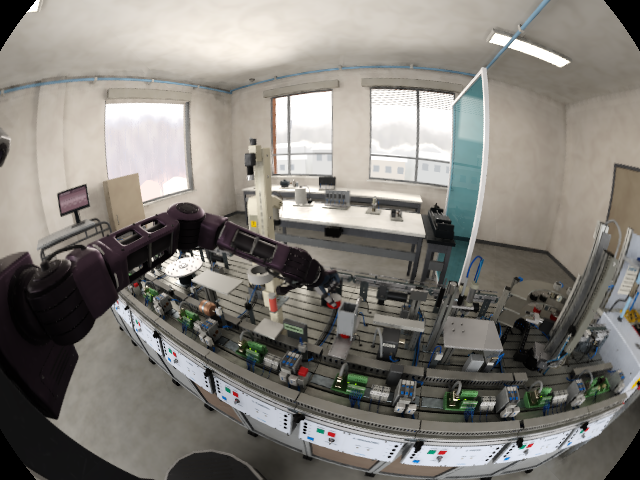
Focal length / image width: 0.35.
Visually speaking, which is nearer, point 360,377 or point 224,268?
point 360,377

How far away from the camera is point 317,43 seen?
2.39m

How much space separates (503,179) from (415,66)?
2.60 meters

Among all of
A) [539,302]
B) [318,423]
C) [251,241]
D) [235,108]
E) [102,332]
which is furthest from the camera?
[235,108]

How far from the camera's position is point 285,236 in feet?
7.66

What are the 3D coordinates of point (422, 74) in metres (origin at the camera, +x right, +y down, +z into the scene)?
(1.840, -2.972, 2.955)

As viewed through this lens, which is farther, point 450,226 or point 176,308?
point 450,226

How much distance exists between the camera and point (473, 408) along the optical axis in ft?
1.34

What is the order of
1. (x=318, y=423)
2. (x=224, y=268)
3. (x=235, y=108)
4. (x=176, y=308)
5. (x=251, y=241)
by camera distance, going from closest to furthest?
1. (x=251, y=241)
2. (x=318, y=423)
3. (x=176, y=308)
4. (x=224, y=268)
5. (x=235, y=108)

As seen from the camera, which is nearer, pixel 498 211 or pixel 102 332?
pixel 102 332

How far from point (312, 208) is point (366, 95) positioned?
2.66 m

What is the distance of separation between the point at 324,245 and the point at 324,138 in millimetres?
6406

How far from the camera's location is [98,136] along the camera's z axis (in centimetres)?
192.1

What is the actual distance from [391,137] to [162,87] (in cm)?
657.4

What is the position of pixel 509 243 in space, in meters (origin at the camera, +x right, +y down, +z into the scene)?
(3.793, 0.070, 3.359)

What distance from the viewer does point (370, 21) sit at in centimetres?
171.5

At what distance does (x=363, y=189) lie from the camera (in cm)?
407.3

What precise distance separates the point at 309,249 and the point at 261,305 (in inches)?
97.85

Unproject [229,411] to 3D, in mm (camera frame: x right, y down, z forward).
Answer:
(-489, 928, 893)

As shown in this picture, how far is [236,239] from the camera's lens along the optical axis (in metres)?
0.45

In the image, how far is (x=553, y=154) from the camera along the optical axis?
2376mm

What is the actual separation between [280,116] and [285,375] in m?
8.92

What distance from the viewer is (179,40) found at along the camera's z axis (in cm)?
164.6
